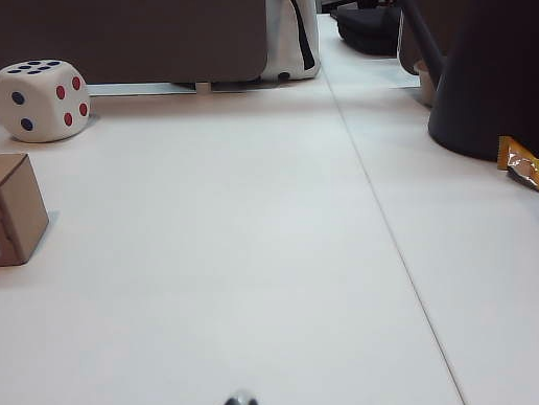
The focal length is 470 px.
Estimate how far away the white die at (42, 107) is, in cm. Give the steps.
Actual size ~ 10.0 cm
Edge pixels: (35, 61), (47, 141)
Apparent size = sqrt((47 - 35)**2 + (141 - 61)**2) = 81 px
Distance = focal length * actual size / apparent size = 470 * 10.0 / 81 = 58.0 cm
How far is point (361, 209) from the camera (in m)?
0.436
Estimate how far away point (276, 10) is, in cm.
71.6
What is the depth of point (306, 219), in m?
0.423
